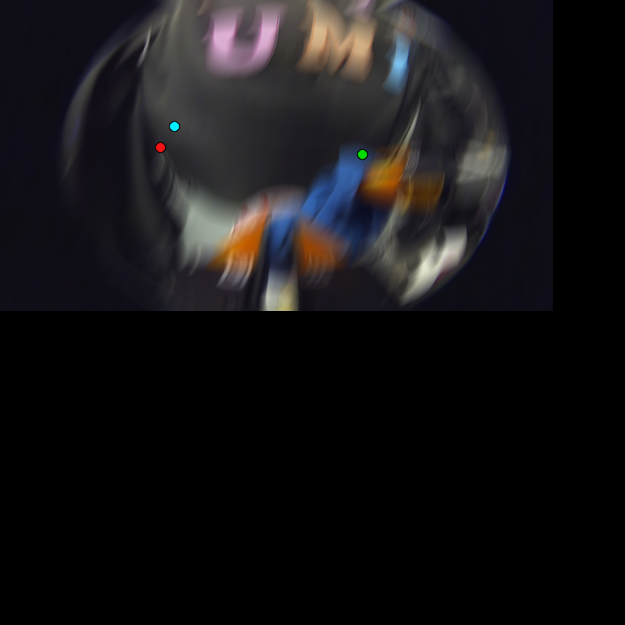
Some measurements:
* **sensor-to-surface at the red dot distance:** 590 mm
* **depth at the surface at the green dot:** 695 mm
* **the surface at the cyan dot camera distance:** 537 mm
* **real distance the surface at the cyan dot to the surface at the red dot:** 176 mm
